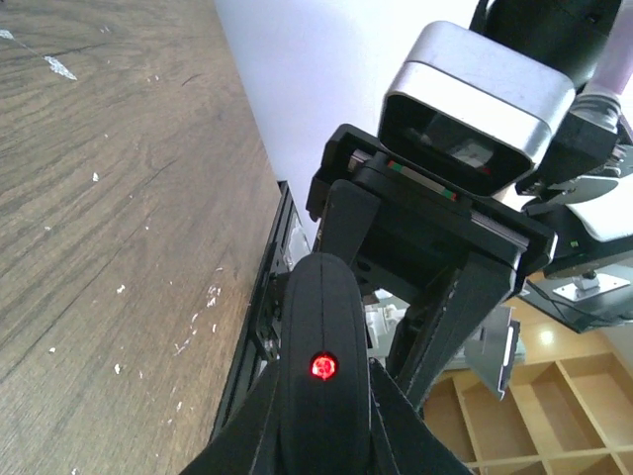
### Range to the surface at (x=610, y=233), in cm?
The depth of the surface at (x=610, y=233) is 37.8 centimetres.

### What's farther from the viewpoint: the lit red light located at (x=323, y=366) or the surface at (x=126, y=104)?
Of the lit red light located at (x=323, y=366) and the surface at (x=126, y=104), the one farther from the camera is the surface at (x=126, y=104).

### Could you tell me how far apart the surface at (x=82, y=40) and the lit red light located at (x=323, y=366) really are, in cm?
The surface at (x=82, y=40) and the lit red light located at (x=323, y=366) are 31.9 centimetres apart.

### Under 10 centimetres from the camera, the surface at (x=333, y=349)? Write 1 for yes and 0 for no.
1

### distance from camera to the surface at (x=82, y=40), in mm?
The estimated depth of the surface at (x=82, y=40) from the camera is 275 millimetres.

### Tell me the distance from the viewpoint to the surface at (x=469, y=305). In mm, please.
Along the camera's viewing axis, the surface at (x=469, y=305) is 141 millimetres out.

